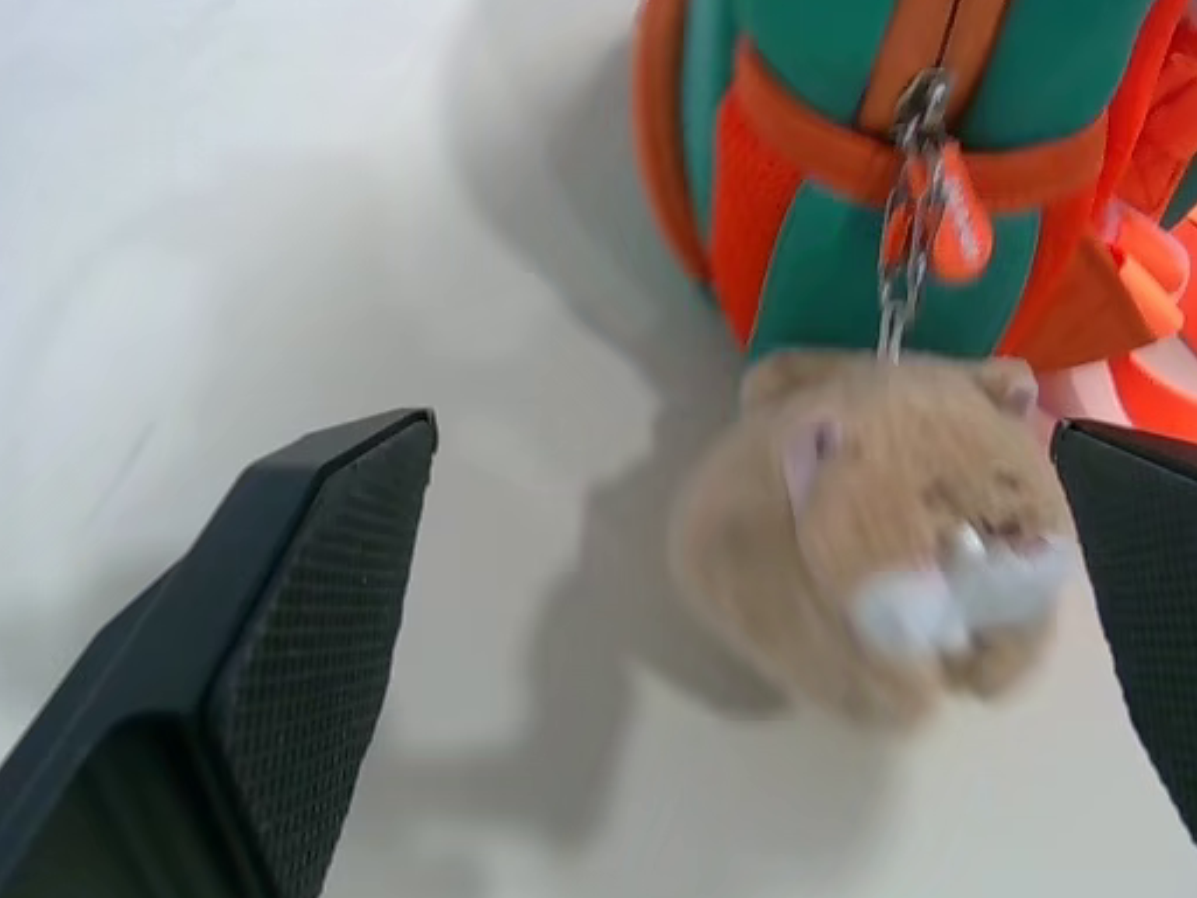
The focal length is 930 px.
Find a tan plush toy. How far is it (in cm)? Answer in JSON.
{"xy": [873, 537], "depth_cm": 12.8}
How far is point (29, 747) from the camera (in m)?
0.056
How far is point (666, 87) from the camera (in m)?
0.189
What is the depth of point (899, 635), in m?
0.125
